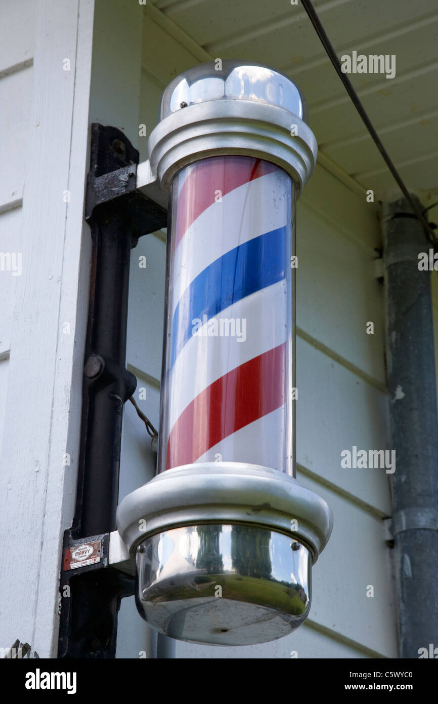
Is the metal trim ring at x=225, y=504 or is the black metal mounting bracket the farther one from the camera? black metal mounting bracket
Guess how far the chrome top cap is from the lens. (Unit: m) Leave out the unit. 2.00
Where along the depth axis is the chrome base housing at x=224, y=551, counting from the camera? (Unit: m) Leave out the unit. 1.75
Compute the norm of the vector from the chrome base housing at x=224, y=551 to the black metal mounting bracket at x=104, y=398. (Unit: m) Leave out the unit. 0.41
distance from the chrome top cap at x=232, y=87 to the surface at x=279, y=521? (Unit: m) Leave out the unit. 0.57
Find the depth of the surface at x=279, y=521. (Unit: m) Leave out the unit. 1.78
